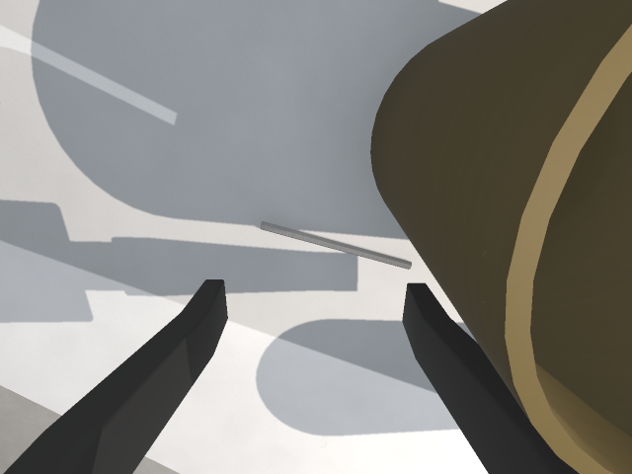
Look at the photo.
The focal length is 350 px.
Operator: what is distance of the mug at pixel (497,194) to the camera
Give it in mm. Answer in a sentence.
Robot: Relative to the camera, the mug at pixel (497,194) sits at a depth of 43 mm.
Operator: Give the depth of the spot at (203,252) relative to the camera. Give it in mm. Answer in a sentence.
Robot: The depth at the spot at (203,252) is 163 mm.
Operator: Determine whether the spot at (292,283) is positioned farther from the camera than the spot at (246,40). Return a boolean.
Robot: True
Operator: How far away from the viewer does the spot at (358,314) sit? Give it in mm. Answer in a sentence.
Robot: The range from the camera to the spot at (358,314) is 175 mm.
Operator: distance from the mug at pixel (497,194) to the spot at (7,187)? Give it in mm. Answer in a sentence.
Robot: The distance of the mug at pixel (497,194) from the spot at (7,187) is about 192 mm.
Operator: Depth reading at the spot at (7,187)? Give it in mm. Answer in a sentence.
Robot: In camera coordinates, the spot at (7,187) has a depth of 153 mm.
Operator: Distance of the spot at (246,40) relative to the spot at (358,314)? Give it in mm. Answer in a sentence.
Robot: The spot at (358,314) and the spot at (246,40) are 129 mm apart.
